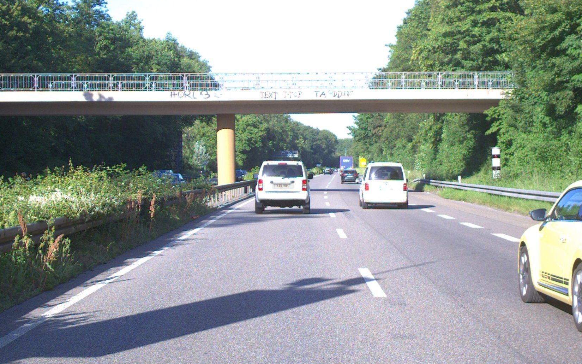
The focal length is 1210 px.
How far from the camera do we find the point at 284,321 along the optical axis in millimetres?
11924

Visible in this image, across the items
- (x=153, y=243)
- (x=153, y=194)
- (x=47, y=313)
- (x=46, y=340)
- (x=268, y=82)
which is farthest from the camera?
(x=268, y=82)

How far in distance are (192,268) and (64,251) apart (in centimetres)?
342

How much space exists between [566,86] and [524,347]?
3873cm

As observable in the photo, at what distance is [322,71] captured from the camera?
229 ft

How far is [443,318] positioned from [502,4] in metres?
69.0

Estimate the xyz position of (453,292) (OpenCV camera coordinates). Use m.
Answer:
(1.98, 1.34, 14.80)

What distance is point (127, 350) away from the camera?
32.7ft

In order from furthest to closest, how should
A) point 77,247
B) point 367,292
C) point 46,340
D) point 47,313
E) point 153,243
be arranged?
point 153,243 > point 77,247 > point 367,292 > point 47,313 > point 46,340

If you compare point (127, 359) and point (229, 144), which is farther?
point (229, 144)

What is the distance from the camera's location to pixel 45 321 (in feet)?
38.7

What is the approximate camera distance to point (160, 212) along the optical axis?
91.2ft

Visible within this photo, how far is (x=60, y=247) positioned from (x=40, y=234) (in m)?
1.47

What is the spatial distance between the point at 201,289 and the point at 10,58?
212 ft

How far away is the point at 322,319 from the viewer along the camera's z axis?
39.8 ft

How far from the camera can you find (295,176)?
1523 inches

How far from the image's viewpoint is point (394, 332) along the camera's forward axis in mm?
11175

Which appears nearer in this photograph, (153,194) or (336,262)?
(336,262)

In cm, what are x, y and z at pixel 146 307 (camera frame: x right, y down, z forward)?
(-156, 134, 1303)

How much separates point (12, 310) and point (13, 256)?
2.76 meters

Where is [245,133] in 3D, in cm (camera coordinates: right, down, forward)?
(-274, -294, 7289)

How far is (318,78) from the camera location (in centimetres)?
7693

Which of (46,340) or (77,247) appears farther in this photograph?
(77,247)
